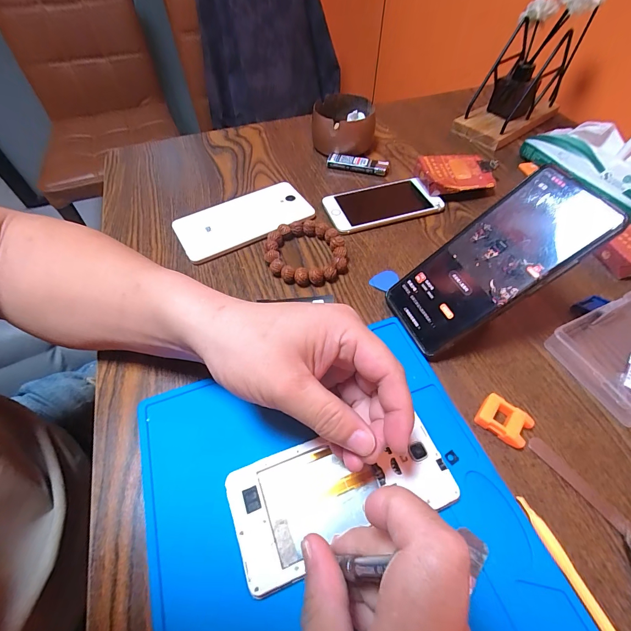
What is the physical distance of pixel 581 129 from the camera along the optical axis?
1.385ft

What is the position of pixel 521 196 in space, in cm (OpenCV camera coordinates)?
(16.2, -9.4, 26.1)

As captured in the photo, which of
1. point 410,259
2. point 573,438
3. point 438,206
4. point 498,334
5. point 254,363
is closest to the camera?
point 254,363

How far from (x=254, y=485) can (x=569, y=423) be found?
23.7 centimetres

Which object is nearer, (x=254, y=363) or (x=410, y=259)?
(x=254, y=363)

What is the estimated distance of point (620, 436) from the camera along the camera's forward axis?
24.6 cm

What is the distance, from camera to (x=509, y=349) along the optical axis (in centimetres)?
28.8

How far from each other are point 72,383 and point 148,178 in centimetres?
32.0

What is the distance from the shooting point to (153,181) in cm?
43.7

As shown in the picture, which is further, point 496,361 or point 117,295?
point 496,361

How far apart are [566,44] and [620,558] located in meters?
0.559

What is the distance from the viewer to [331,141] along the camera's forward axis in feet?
1.549

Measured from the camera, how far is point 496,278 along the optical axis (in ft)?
0.848

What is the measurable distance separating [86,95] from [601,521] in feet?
5.539

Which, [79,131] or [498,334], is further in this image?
[79,131]

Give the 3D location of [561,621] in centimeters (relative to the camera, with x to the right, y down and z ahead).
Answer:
(13.7, 17.1, 18.6)

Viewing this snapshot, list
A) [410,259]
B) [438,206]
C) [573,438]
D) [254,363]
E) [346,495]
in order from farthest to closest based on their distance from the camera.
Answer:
1. [438,206]
2. [410,259]
3. [573,438]
4. [346,495]
5. [254,363]

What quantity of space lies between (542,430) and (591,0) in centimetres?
45.6

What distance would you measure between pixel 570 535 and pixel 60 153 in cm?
163.8

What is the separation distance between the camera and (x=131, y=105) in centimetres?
124.9

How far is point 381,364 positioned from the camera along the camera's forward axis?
0.602ft

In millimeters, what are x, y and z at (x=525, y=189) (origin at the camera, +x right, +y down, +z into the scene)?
(164, -99, 260)

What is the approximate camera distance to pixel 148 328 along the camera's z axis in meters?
0.227
